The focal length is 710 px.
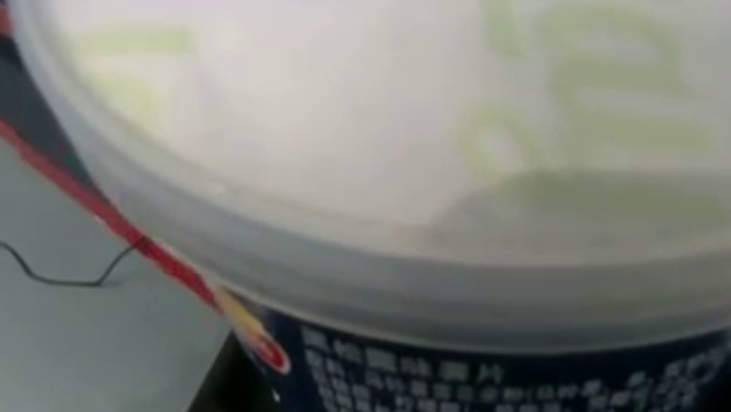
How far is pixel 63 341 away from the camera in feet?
4.482

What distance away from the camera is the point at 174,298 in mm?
1370

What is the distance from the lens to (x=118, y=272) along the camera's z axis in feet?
4.676

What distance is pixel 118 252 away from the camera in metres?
1.445

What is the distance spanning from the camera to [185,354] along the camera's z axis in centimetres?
131.0

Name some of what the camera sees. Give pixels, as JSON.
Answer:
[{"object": "white lid", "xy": [536, 37]}]

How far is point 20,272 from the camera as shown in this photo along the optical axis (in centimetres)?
146.0

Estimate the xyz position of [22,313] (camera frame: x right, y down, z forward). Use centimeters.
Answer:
(-66.3, 21.0, 140.9)

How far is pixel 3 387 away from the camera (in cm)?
133.1

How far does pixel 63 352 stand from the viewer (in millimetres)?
1355
